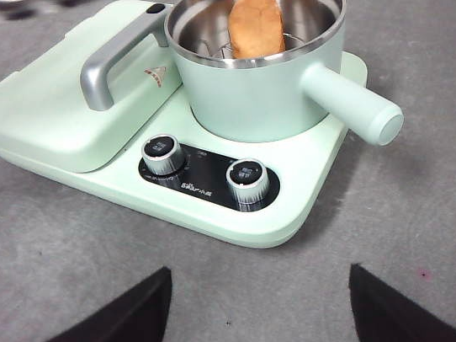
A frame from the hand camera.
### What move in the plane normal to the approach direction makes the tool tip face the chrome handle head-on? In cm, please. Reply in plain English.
13.5 cm left and 6.1 cm up in the gripper's own frame.

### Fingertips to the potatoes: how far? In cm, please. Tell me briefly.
The gap is 26.6 cm.

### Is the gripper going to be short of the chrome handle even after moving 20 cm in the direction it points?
yes

